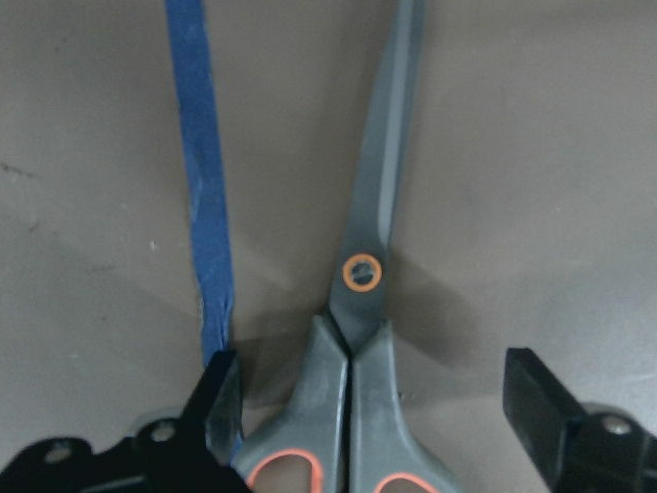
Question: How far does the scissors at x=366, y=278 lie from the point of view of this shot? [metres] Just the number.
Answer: 0.138

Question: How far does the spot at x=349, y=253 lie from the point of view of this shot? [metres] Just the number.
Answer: 0.138

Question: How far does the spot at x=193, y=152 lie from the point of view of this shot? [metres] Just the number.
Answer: 0.132

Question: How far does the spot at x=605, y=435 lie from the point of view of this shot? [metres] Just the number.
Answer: 0.096

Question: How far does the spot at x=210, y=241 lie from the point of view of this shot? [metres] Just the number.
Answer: 0.137

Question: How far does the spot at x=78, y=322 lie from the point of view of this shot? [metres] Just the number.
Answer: 0.140

